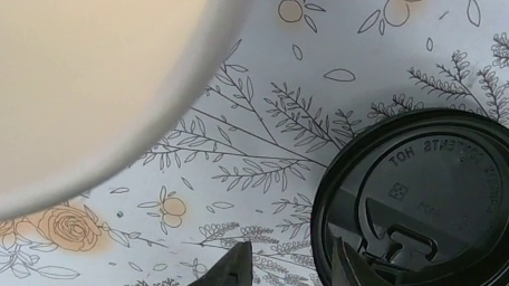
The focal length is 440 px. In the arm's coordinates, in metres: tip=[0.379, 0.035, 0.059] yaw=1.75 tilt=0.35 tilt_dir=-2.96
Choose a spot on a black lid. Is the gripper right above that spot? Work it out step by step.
Black lid: pixel (438, 194)
Where the gripper would land: (293, 185)
Offset right in the picture ≈ 0.059 m
Offset up in the picture ≈ 0.001 m
Picture right, in the arm's axes = (cos(yaw), sin(yaw)) = (cos(1.75), sin(1.75)) = (-0.178, 0.984)
Picture up, in the arm's axes = (-sin(yaw), cos(yaw)) = (-0.984, -0.178)
Move = offset right × picture right + offset up × picture up = 0.059 × (-0.178, 0.984) + 0.001 × (-0.984, -0.178) = (-0.011, 0.058) m
Target = tip + move = (0.379, 0.035) + (-0.011, 0.058) = (0.368, 0.093) m
Distance to move = √((-0.011)² + 0.058²) = 0.059 m
Lined up (within 0.02 m)? 0.059 ≥ 0.02, so no
